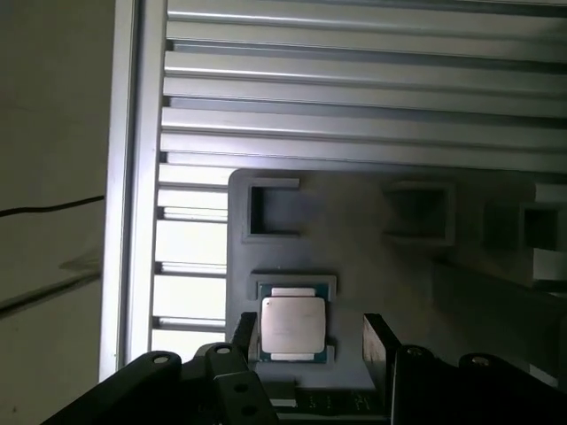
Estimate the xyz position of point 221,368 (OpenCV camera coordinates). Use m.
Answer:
(-0.018, 0.044, 0.100)

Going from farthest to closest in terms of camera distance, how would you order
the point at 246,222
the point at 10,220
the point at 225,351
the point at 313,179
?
the point at 10,220 > the point at 313,179 > the point at 246,222 > the point at 225,351

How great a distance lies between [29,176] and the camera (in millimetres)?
1104

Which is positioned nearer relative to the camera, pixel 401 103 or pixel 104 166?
pixel 401 103

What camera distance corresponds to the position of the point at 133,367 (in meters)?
0.096

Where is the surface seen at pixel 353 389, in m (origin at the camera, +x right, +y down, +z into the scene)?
(0.049, 0.122, 0.247)

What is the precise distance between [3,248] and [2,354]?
0.347 m

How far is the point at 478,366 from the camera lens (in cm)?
10.4

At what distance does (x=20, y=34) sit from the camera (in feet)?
3.613

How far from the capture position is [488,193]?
0.810 ft

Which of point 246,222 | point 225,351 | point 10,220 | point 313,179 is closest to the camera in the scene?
point 225,351

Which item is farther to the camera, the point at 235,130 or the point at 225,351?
the point at 235,130

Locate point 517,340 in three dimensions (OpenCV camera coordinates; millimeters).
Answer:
(108, 57, 160)

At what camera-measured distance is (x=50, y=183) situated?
1106mm

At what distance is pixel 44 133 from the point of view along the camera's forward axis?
1104 millimetres

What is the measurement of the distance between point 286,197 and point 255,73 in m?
0.092

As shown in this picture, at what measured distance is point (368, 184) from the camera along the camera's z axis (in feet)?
0.801

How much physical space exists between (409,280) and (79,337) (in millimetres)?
1206

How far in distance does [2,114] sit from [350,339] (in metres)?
1.336

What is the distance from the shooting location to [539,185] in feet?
0.826

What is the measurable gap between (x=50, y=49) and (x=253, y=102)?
1206 millimetres

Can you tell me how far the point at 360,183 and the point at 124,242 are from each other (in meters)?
0.172

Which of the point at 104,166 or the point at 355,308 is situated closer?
the point at 355,308
